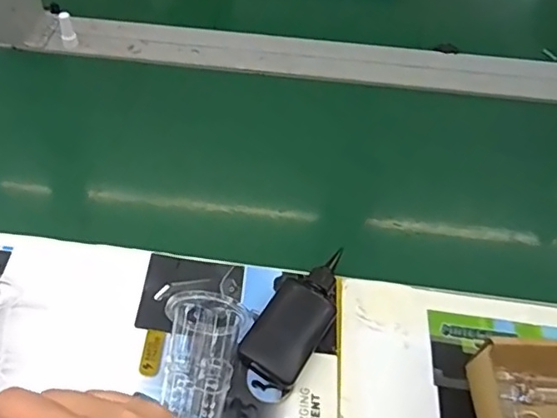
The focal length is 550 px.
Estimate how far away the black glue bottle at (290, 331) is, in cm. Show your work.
Opposite edges: (334, 253), (252, 393)
Physical size ≈ 14.8 cm
Apparent size = √((334 - 252)² + (393 - 253)²) = 162 px
Distance = focal length × physical size / apparent size = 550 × 14.8 / 162 = 50.2 cm
